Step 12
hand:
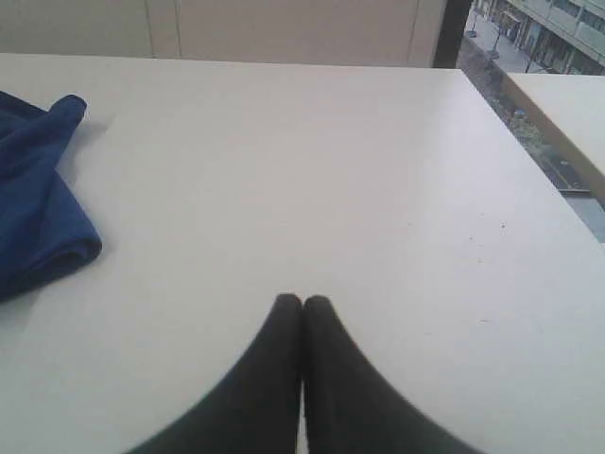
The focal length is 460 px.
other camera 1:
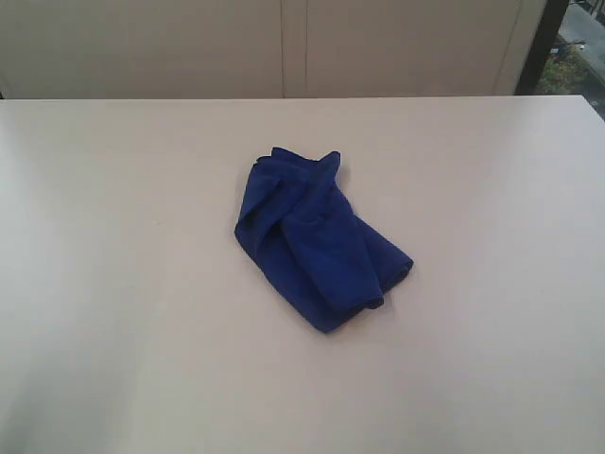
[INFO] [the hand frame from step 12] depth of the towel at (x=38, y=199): 38.1 centimeters.
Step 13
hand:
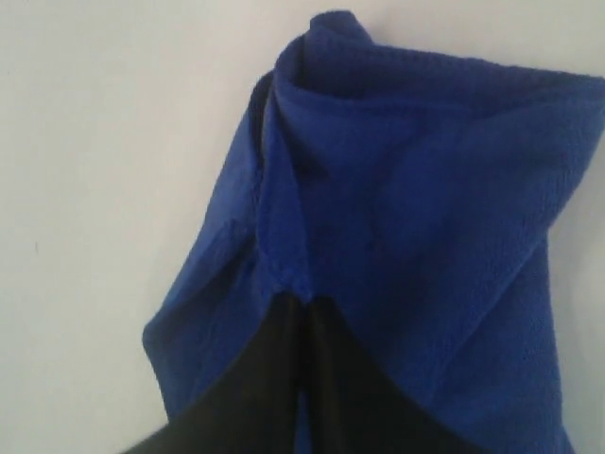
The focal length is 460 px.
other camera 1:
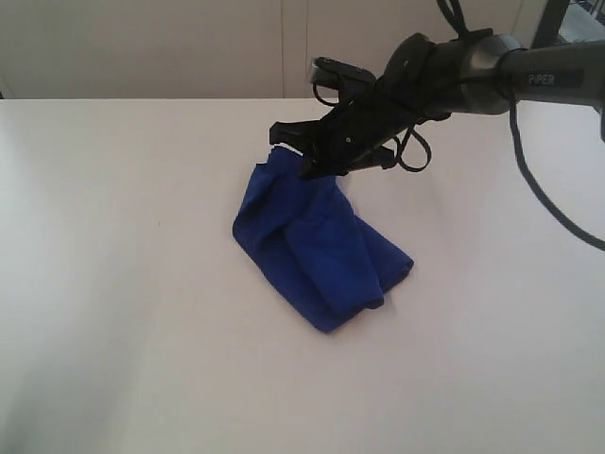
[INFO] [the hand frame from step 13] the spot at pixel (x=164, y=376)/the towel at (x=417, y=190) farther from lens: The spot at pixel (x=164, y=376).
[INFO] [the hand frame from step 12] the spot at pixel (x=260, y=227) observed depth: 39.1 centimeters.
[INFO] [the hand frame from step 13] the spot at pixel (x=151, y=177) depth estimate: 24.5 centimeters.
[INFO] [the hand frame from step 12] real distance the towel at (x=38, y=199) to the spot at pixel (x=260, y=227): 18.1 centimeters.
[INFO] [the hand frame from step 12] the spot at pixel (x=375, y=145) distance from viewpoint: 51.9 centimeters.
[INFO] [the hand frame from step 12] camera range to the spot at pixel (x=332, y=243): 37.9 centimeters.
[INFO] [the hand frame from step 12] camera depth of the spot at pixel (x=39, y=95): 57.6 centimeters.
